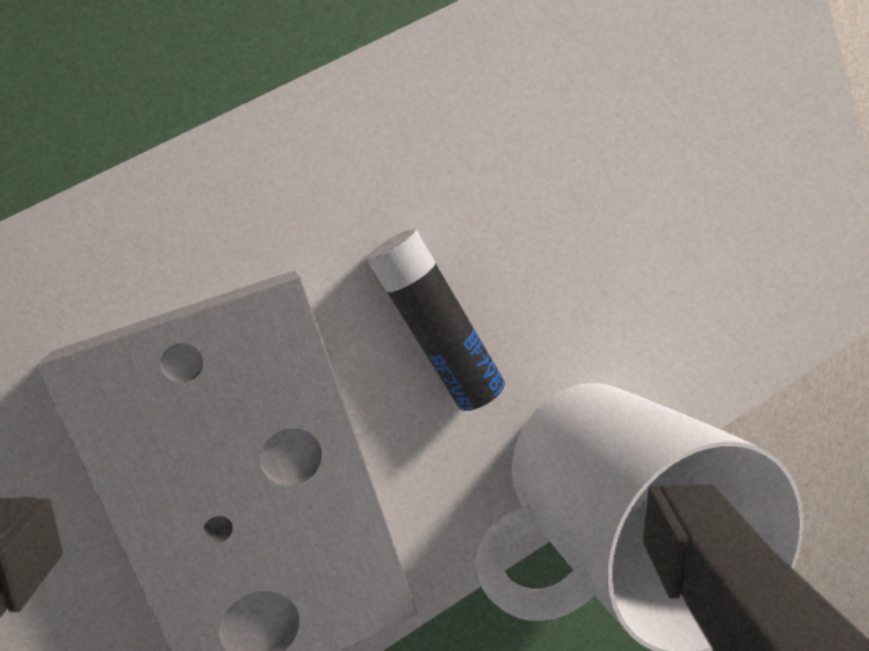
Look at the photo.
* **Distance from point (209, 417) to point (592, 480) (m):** 0.130
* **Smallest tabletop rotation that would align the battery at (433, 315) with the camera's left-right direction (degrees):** 59
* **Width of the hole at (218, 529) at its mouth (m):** 0.010
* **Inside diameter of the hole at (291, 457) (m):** 0.021
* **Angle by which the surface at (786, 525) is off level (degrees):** 89
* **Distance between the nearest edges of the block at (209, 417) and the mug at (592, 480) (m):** 0.028
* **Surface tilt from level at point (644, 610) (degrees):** 88
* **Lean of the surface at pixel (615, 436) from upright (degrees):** 2
